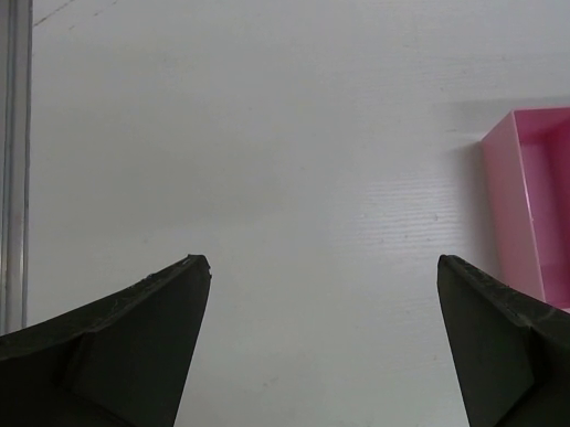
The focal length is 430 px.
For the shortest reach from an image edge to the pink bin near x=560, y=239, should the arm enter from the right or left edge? Right
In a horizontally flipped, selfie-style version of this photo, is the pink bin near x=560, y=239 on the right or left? Left
